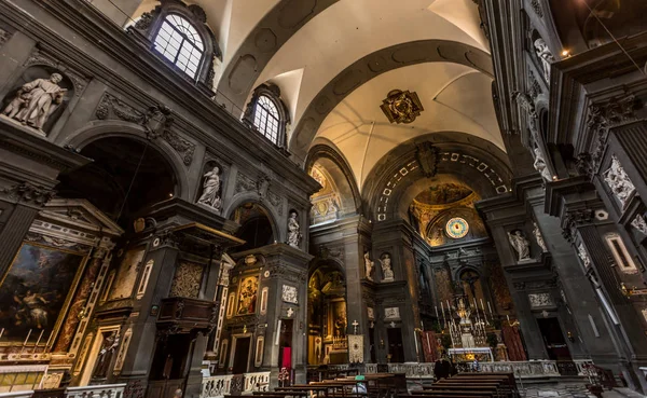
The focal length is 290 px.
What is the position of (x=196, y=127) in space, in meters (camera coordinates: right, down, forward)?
(-3.68, -2.07, 8.41)

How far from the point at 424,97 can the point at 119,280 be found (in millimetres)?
14981

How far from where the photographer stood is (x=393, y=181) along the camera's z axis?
18531mm

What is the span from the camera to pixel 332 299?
1823 centimetres

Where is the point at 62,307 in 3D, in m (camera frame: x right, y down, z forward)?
(-6.80, 2.83, 7.53)

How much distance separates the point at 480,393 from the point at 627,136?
13.4 feet

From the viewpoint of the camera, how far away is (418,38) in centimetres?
1200

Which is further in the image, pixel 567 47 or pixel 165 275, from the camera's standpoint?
pixel 165 275

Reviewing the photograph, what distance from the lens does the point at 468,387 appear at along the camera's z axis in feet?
15.9

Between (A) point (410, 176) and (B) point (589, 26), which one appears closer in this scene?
(B) point (589, 26)

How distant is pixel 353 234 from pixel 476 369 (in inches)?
309

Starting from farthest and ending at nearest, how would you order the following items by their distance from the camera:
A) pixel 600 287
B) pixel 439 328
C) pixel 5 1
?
1. pixel 439 328
2. pixel 600 287
3. pixel 5 1

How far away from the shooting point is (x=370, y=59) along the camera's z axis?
12984 millimetres

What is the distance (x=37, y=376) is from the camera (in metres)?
6.16

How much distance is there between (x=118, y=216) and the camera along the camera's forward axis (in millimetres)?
8805

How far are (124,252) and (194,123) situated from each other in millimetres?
4171

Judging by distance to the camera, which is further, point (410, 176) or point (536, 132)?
point (410, 176)

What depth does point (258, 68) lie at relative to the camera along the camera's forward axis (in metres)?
10.6

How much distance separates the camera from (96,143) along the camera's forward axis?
803cm

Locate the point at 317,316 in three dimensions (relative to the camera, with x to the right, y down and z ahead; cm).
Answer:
(-37, 727, 1791)

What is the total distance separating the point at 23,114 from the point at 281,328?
8484 millimetres

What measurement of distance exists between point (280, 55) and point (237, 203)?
635 cm

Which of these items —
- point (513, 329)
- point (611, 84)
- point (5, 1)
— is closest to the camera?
point (611, 84)
